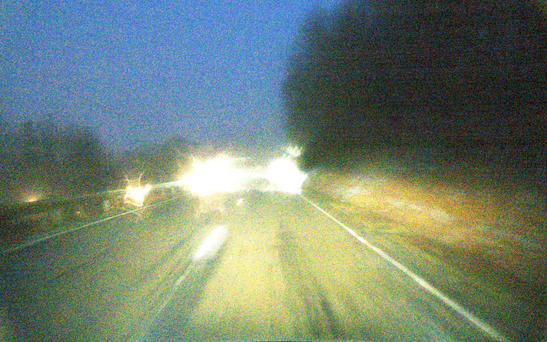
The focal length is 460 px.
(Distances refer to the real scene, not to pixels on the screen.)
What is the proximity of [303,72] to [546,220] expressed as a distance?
2542 centimetres

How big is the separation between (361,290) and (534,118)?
8848mm

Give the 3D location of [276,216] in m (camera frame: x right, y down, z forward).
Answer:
(-0.05, 1.53, 15.46)

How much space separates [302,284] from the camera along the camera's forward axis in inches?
248

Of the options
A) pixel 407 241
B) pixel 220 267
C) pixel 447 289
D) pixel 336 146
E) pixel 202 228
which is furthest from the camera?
pixel 336 146

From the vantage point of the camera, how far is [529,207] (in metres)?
8.73

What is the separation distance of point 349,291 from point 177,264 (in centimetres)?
290

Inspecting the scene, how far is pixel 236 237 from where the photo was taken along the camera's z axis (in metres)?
10.5

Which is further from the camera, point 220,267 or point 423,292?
point 220,267

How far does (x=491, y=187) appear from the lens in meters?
10.9

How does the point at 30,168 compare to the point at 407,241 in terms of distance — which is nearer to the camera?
the point at 407,241

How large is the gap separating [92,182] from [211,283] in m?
76.2

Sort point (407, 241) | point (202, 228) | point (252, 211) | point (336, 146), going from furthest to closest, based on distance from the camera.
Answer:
point (336, 146) > point (252, 211) > point (202, 228) > point (407, 241)

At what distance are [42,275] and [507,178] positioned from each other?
9.76m

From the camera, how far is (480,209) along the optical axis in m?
10.4

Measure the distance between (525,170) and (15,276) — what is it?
10.2m

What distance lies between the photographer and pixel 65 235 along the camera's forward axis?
1061 cm

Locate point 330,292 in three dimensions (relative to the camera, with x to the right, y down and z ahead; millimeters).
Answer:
(659, 1477, 5755)

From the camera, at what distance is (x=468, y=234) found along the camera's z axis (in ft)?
30.1

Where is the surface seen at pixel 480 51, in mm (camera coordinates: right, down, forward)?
(6565, -3625, 14932)

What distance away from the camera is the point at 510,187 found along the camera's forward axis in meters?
10.2

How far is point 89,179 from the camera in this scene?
7670cm

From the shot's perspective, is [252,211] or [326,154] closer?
[252,211]
